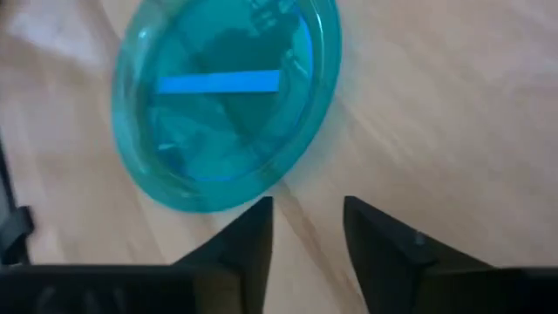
farther of the spot at pixel [319, 285] and the spot at pixel [544, 74] - the spot at pixel [319, 285]
farther from lens, the spot at pixel [246, 193] or the spot at pixel [81, 157] - the spot at pixel [81, 157]
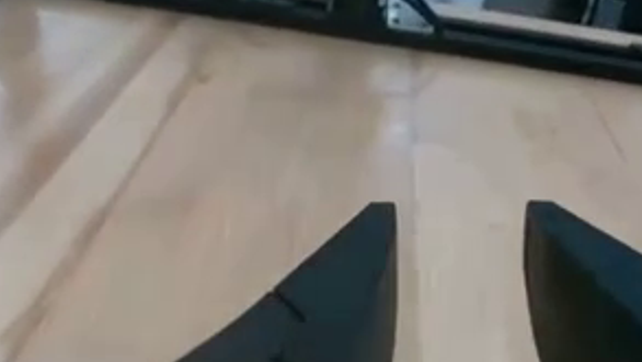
farther of the spot at pixel [487, 345] and the spot at pixel [314, 200] - the spot at pixel [314, 200]
farther from lens, the spot at pixel [505, 20] or the spot at pixel [452, 99] - the spot at pixel [505, 20]
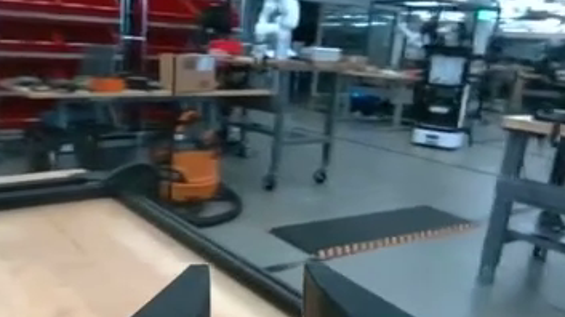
farther of the spot at pixel [7, 194] and the spot at pixel [340, 7] - the spot at pixel [340, 7]
farther from lens, the spot at pixel [332, 160] or the spot at pixel [183, 237] - the spot at pixel [332, 160]
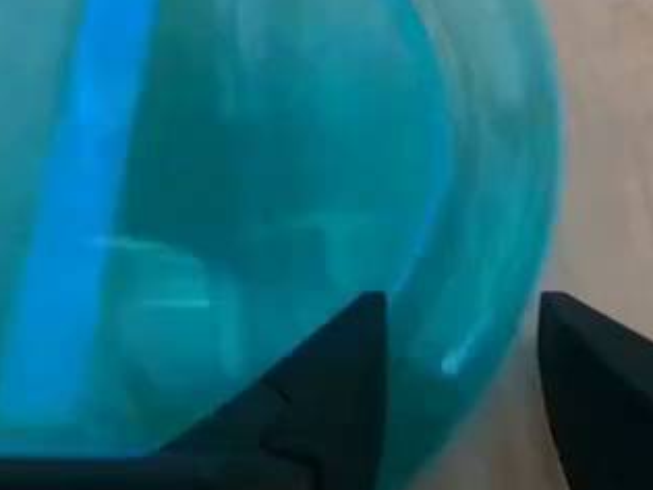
farther of the spot at pixel [376, 430] and the spot at pixel [249, 154] - the spot at pixel [249, 154]
farther from lens, the spot at pixel [309, 410] or the spot at pixel [7, 98] - the spot at pixel [7, 98]
